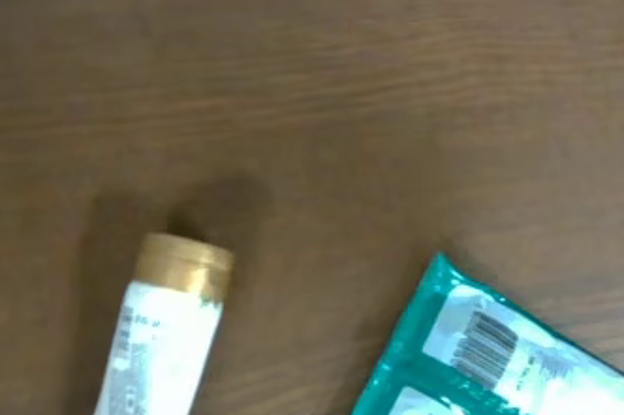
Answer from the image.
i need the depth for the tan cap
(A) 16.5 centimetres (B) 52.3 centimetres (C) 29.4 centimetres
(C)
What's the real length of the tan cap, longest dimension?
(A) 2.5 centimetres (B) 8.1 centimetres (C) 14.4 centimetres (D) 4.5 centimetres
(D)
Tell me if the tan cap would slide into a 4 centimetres opening without touching the sides.
(A) Yes (B) No
(A)
